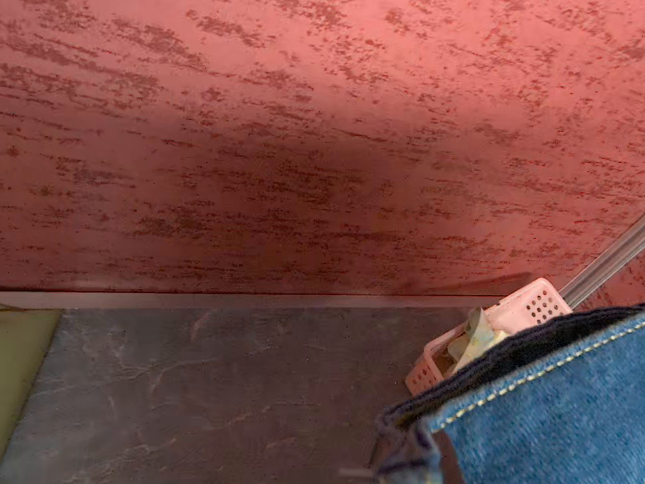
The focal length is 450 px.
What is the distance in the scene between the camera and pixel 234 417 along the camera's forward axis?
54.2 cm

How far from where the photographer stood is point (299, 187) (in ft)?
1.677

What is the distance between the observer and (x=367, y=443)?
569 millimetres

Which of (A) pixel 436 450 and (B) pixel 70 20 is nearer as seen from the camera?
(A) pixel 436 450

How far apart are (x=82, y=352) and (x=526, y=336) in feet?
1.654

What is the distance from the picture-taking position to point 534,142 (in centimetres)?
51.6

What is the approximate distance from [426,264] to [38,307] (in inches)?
18.96

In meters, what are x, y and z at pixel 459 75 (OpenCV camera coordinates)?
(0.137, -0.156, 0.420)

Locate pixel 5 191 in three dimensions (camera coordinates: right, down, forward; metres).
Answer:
(-0.274, -0.045, 0.460)

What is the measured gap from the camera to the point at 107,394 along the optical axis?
51.9 cm

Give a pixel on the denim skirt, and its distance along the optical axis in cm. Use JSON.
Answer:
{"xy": [640, 430], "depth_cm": 12.5}

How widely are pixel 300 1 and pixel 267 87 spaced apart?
3.17 inches

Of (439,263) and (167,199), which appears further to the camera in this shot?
(439,263)

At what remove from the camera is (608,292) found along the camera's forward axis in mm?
815

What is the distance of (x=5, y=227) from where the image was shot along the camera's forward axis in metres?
0.496

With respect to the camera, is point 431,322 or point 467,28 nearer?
point 467,28

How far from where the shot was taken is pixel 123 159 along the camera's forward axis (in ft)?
1.467

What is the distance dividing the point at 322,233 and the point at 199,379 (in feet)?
0.679
